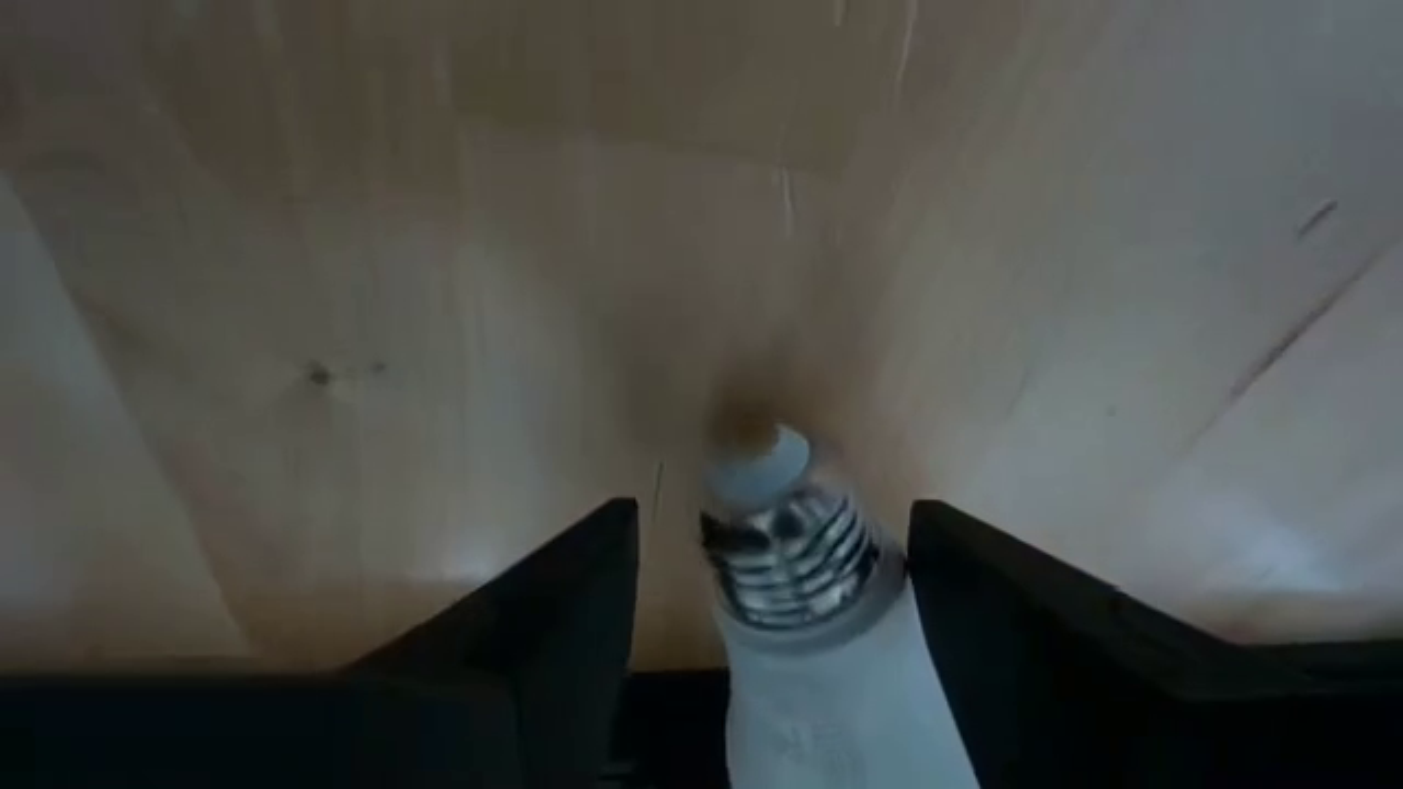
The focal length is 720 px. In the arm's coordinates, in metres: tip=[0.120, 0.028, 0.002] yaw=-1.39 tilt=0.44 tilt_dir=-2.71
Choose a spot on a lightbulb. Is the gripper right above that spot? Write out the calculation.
Lightbulb: pixel (816, 625)
Where the gripper would land: (777, 521)
Error right in the picture ≈ 0.004 m
Error up in the picture ≈ -0.009 m
Picture right, in the arm's axes = (cos(yaw), sin(yaw)) = (cos(-1.39), sin(-1.39)) = (0.180, -0.984)
Picture up, in the arm's axes = (-sin(yaw), cos(yaw)) = (0.984, 0.180)
Move = error right × picture right + error up × picture up = 0.004 × (0.180, -0.984) + (-0.009) × (0.984, 0.180) = (-0.008, -0.006) m
Target = tip + move = (0.120, 0.028) + (-0.008, -0.006) = (0.112, 0.022) m
Distance to move = √((-0.008)² + (-0.006)²) = 0.010 m
Lined up (within 0.02 m)? 0.010 < 0.02, so yes
